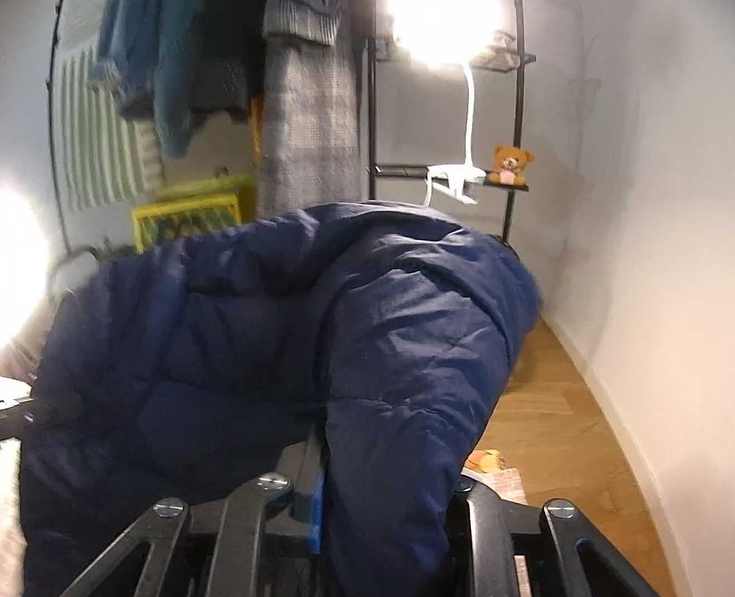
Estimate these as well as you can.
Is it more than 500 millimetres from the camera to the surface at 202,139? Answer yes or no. yes
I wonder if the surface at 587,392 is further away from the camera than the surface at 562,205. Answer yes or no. no
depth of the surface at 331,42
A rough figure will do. 484 millimetres
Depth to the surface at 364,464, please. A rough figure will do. 77 millimetres
